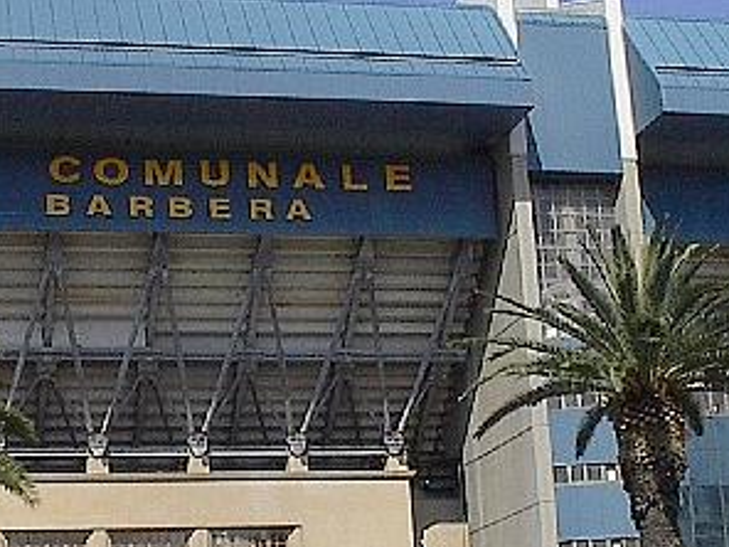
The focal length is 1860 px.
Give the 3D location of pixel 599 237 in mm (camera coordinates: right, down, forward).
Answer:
(5928, -891, 47768)

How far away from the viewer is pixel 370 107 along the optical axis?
44.4m

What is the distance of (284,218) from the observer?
1823 inches

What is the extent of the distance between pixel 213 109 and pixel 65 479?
10298 millimetres

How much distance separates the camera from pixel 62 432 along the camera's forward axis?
1975 inches

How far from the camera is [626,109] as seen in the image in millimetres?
47989

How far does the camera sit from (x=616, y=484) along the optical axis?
45969mm

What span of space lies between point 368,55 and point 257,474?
1119 cm

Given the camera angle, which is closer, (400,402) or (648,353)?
(648,353)

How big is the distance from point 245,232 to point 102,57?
609cm

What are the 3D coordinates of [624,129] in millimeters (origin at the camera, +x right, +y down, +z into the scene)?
(6549, -3634, 47964)

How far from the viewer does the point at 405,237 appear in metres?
47.5

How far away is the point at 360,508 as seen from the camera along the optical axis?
158 feet

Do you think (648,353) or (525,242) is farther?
(525,242)

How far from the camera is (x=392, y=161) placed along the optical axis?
47442 mm

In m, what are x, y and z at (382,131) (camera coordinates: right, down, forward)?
(0.44, -3.48, 46.03)

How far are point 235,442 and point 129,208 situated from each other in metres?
9.06

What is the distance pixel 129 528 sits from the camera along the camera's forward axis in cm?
4654

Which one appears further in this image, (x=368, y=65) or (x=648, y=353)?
(x=368, y=65)

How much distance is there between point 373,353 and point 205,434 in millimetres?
4969

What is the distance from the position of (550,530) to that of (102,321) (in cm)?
1270
